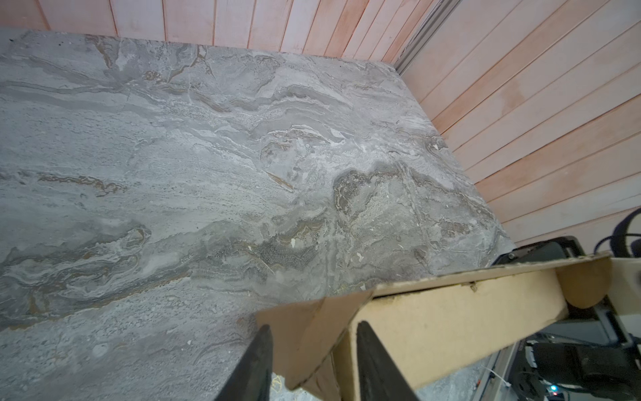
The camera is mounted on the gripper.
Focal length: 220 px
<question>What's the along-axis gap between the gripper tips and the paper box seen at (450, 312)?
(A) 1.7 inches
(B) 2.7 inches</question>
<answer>A</answer>
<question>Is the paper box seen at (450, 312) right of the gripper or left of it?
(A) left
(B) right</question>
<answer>B</answer>
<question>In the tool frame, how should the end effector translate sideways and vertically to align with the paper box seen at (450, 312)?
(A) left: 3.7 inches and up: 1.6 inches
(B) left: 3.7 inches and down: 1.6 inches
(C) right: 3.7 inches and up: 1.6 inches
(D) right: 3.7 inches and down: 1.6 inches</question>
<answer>D</answer>
